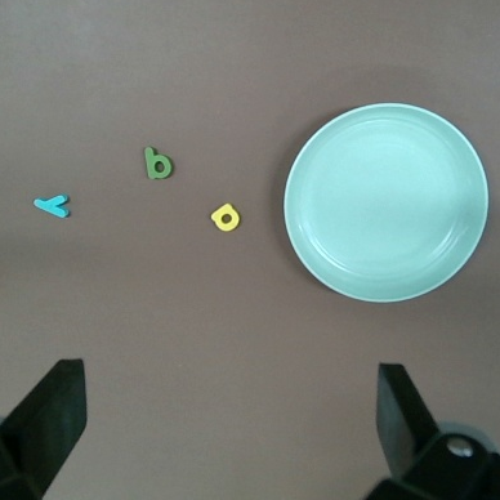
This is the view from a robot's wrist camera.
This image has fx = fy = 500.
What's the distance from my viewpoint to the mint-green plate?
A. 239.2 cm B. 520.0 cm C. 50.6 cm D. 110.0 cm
C
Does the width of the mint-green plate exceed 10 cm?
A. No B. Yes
B
